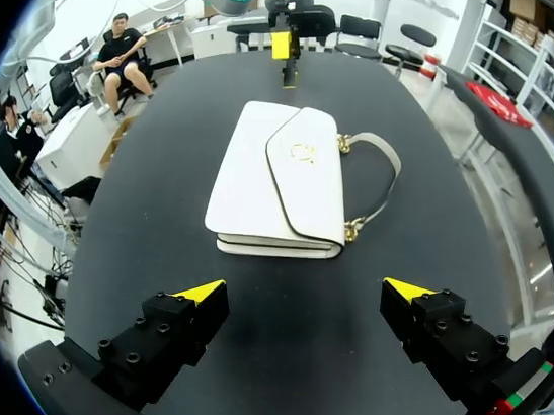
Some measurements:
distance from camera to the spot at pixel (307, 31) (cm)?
27.7 centimetres
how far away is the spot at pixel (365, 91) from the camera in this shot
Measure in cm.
42.7 centimetres
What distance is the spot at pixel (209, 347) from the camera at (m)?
0.180 metres
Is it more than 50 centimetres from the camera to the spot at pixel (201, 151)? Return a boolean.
false
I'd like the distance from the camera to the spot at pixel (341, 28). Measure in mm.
1158 millimetres
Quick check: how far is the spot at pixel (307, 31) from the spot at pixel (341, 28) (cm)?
144.1 centimetres
